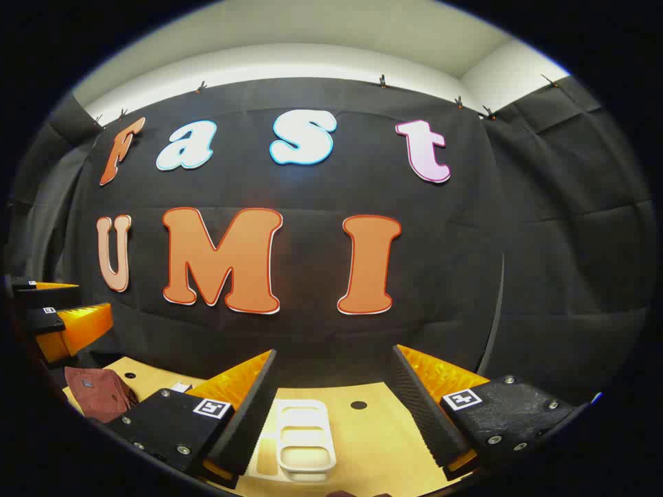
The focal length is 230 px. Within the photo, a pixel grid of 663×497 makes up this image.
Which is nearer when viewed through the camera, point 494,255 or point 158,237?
point 158,237

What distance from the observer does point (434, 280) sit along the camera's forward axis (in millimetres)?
582

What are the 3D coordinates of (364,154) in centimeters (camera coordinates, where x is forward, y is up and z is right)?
(55.7, 29.2, 9.1)

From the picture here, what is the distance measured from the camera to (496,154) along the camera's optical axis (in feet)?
2.12

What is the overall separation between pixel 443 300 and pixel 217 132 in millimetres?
897

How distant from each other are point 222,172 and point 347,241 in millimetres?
392

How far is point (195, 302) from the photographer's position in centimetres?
49.9

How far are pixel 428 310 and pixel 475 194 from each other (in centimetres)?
45.5

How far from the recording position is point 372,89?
23.53 inches

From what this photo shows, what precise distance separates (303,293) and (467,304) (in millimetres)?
523

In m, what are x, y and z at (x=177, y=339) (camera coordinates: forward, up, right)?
(0.512, -0.322, -0.479)

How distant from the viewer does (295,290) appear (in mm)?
526

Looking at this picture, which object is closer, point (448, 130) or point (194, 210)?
point (194, 210)

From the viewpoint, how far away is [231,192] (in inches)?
19.96

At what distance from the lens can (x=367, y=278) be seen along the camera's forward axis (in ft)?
1.78

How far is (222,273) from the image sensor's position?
19.57 inches
